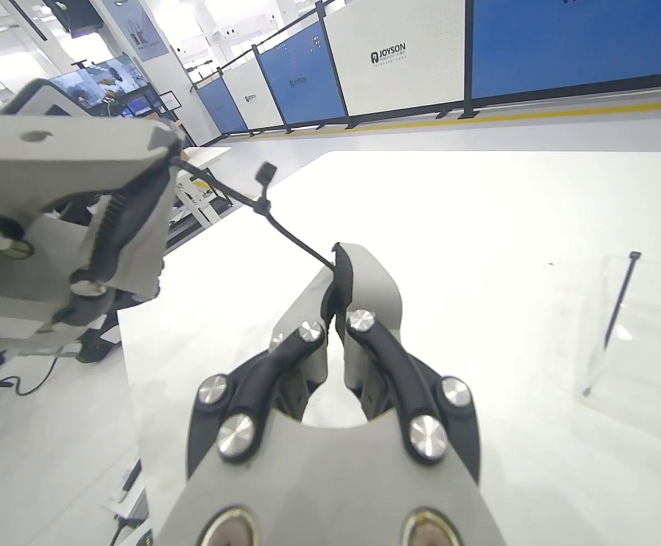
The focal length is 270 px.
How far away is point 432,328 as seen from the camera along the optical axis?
21.6 centimetres

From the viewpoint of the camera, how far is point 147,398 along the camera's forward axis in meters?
0.270

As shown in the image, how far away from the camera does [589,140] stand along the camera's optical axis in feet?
4.199

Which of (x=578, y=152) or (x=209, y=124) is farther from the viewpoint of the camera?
(x=209, y=124)

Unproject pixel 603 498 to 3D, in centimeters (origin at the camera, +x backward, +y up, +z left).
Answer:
(-11.9, -11.4, -13.9)

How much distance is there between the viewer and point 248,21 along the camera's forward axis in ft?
12.954

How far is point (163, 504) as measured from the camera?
0.630 ft

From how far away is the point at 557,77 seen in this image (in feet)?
5.037

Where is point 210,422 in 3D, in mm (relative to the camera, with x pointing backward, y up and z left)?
(-67, -39, 30)

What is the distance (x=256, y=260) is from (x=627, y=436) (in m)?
0.400

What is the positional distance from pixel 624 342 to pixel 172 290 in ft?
1.710

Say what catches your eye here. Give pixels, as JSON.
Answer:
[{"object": "zip tie", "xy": [292, 236]}]

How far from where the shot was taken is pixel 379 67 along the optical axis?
2.237 meters

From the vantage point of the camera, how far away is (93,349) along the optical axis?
1.527 meters

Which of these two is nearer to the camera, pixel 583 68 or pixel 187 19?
pixel 583 68

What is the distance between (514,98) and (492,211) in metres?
2.265

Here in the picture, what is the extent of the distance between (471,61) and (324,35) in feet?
4.781

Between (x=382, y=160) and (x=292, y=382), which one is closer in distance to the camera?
(x=292, y=382)
